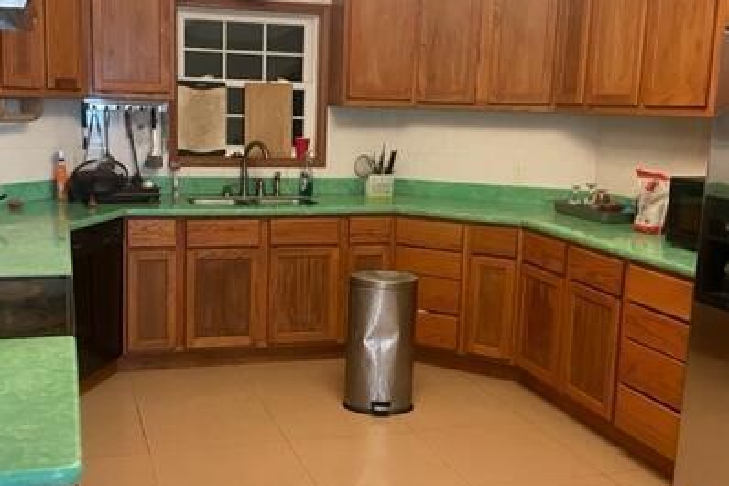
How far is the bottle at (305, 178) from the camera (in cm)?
542.5
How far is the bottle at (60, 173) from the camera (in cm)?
482.1
